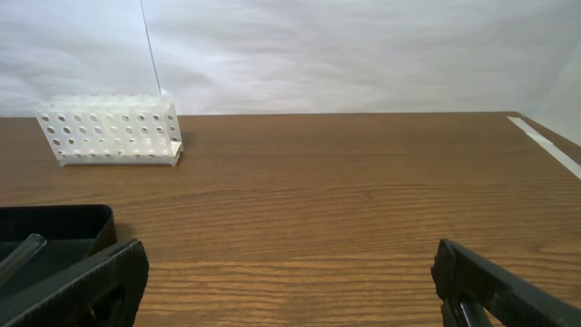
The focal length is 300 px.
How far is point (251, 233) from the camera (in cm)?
33.7
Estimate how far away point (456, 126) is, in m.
0.591
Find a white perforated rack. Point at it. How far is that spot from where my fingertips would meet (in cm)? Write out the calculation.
Where the fingertips would meet: pixel (292, 254), depth ≈ 9.8 cm
White perforated rack: pixel (105, 130), depth ≈ 42.5 cm
Ahead = object depth − fingertip depth = 42.5 − 9.8 = 32.7 cm
Right of the fingertips ≈ -26.7 cm
Down from the fingertips ≈ -8.1 cm
Distance = √(ahead² + right² + down²) = √(32.7² + (-26.7)² + (-8.1)²) = 43.0 cm
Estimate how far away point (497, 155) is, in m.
0.496
